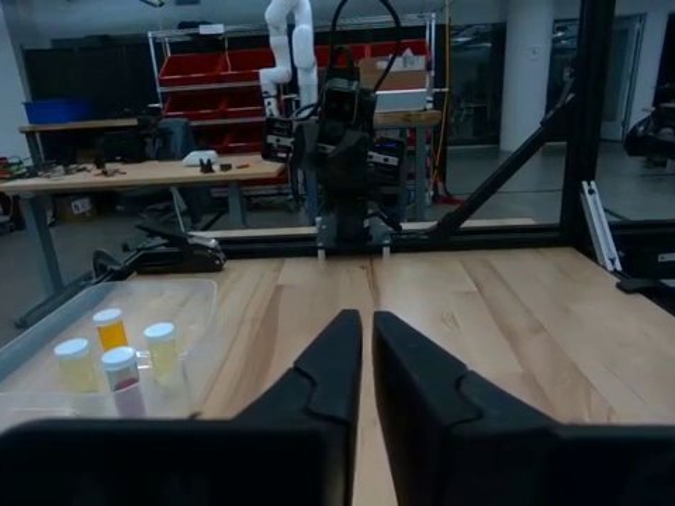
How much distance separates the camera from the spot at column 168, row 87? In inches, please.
Approximately 169.6 inches.

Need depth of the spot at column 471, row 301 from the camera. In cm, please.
Approximately 60.0 centimeters.

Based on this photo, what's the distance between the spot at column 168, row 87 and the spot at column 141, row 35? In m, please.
That's roughly 0.605 meters.

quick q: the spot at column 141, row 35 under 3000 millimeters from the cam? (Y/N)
N.

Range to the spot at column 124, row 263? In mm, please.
750 millimeters from the camera.

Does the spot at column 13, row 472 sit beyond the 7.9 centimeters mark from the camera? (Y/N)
N.

